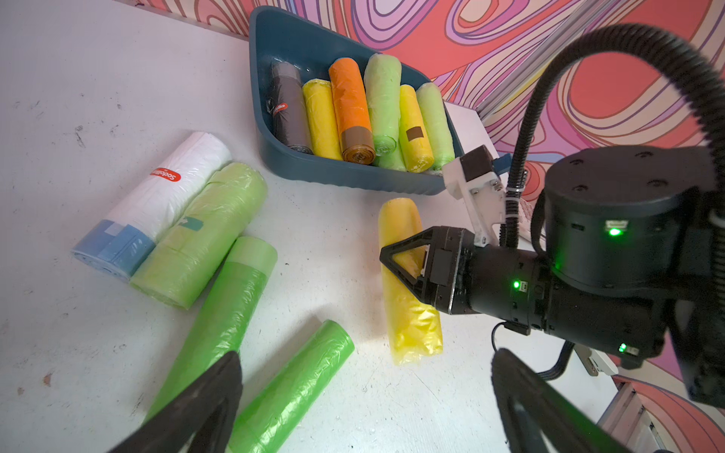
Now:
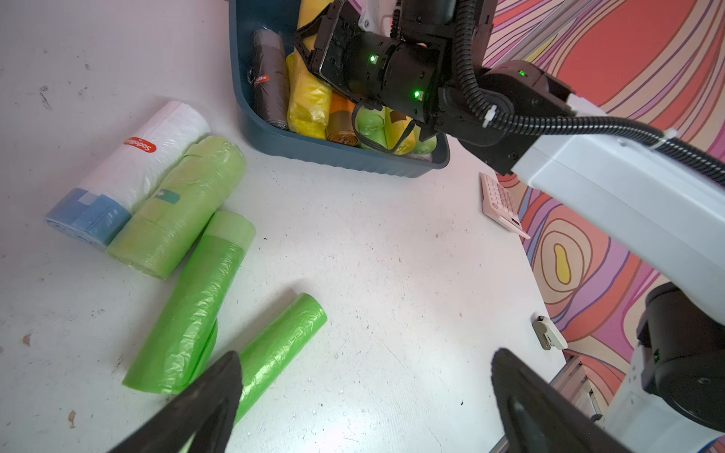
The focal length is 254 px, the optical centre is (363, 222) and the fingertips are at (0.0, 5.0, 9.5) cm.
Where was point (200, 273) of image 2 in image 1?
[222, 302]
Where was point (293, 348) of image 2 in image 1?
[320, 381]
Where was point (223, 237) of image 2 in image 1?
[245, 263]
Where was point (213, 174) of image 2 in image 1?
[235, 200]
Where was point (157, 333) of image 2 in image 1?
[179, 369]
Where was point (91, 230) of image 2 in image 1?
[116, 260]
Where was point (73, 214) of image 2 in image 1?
[100, 245]
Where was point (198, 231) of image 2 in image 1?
[220, 258]
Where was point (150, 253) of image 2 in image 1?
[173, 283]
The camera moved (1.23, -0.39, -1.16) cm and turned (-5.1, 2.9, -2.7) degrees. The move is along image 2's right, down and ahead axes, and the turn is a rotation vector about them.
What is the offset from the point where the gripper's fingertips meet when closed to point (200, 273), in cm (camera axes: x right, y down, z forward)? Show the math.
In image 1: (222, 302)
Lens distortion: small
With the camera's turn undone = (222, 302) rotated by (5.1, -2.9, 2.7) degrees = (205, 273)
Disparity in x = 205 - 200 = 5 px, too small to triangulate
Depth ≈ 22.4 cm
Right of the camera ≈ -14.5 cm
Down from the camera ≈ 4.3 cm
From the fingertips = (right, down, depth) - fingertips = (-14.5, 4.3, 22.4) - (0.0, 5.0, 9.5) = (-14.5, -0.7, 12.9) cm
If I closed now, would that point be between the fingertips? no
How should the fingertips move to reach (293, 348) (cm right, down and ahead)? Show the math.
In image 1: (320, 381)
Lens distortion: small
With the camera's turn undone = (320, 381) rotated by (5.1, -2.9, 2.7) degrees = (302, 350)
Disparity in x = 302 - 293 = 9 px, too small to triangulate
Depth ≈ 24.9 cm
Right of the camera ≈ -6.9 cm
Down from the camera ≈ 11.6 cm
From the fingertips = (right, down, depth) - fingertips = (-6.9, 11.6, 24.9) - (0.0, 5.0, 9.5) = (-6.9, 6.6, 15.4) cm
If I closed now, would that point be between the fingertips? no
